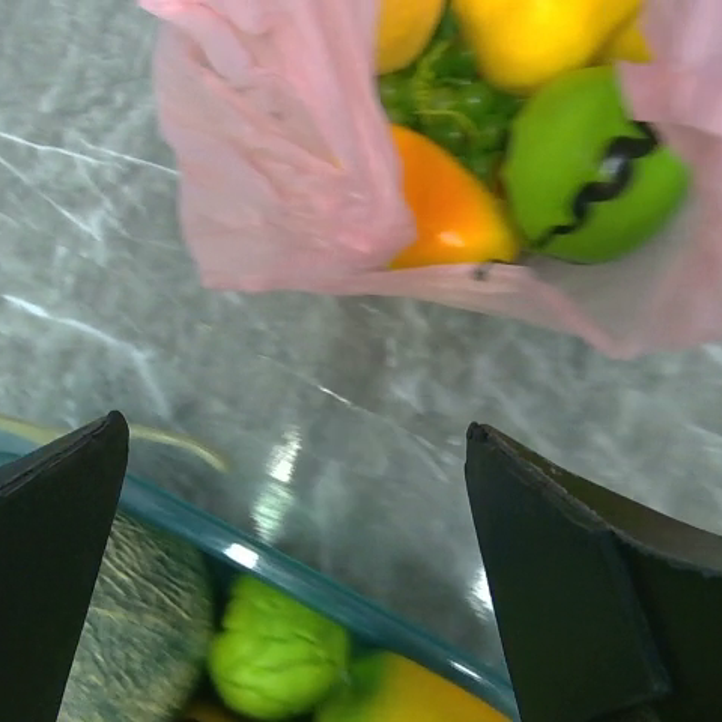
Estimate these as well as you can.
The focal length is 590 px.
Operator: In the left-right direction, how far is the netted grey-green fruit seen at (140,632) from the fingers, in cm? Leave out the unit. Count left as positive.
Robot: 6.5
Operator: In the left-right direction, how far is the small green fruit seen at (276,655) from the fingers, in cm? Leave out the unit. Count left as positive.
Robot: 1.3
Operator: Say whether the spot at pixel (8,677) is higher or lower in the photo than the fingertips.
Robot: lower
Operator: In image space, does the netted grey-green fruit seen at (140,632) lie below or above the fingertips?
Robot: below
